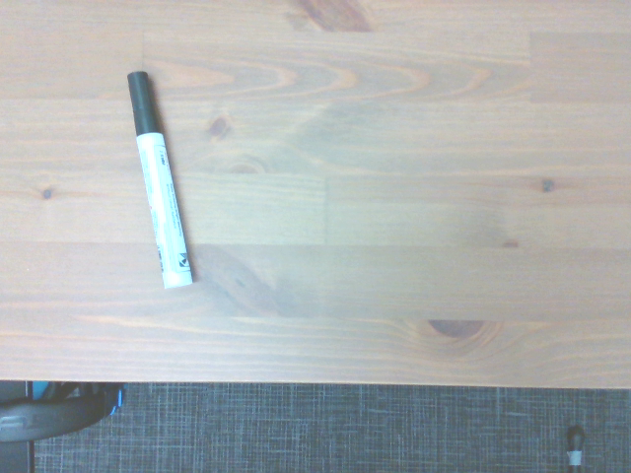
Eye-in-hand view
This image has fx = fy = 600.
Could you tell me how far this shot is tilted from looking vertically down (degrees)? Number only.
2
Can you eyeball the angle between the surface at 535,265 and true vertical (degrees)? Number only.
90
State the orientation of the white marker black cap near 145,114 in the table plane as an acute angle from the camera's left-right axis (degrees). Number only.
79
